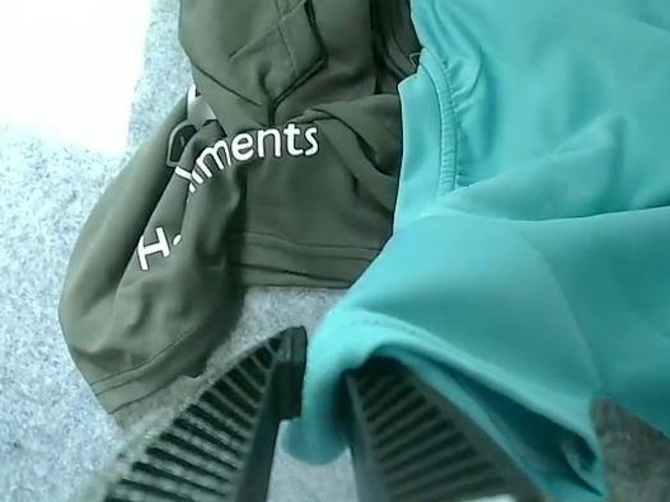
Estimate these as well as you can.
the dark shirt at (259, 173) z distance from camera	28.4 cm.
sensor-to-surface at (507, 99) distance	28.4 cm.
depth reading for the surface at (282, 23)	29.1 cm.
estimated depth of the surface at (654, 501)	25.6 cm.
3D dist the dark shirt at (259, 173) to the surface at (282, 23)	7.8 cm.
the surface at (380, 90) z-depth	30.4 cm.
